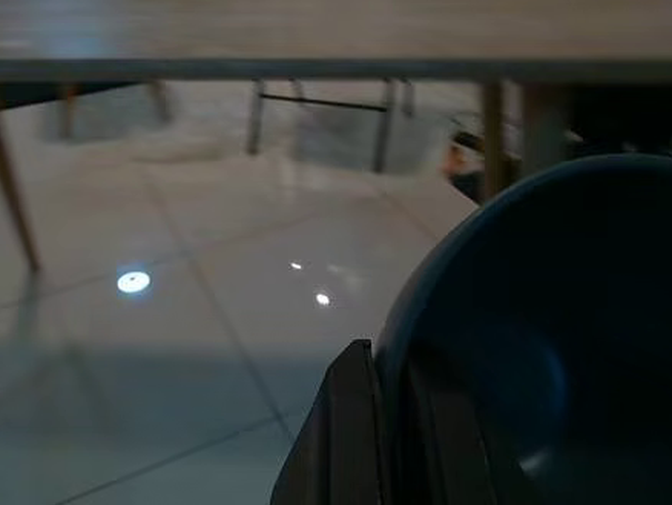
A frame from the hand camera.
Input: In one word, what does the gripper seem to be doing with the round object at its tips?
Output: Holding
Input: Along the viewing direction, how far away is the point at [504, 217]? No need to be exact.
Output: 11 cm
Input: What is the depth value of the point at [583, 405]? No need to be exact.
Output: 14 cm
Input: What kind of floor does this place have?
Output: It has a pale tiled floor with thin dark lines between the tiles.
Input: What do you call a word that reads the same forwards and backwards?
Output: It is called a palindrome.
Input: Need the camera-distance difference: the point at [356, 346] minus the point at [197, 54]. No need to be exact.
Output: -46 cm
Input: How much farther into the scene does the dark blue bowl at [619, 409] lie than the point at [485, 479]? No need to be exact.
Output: 6 cm
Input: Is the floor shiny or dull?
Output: The floor is shiny, with bright lights reflecting in it.
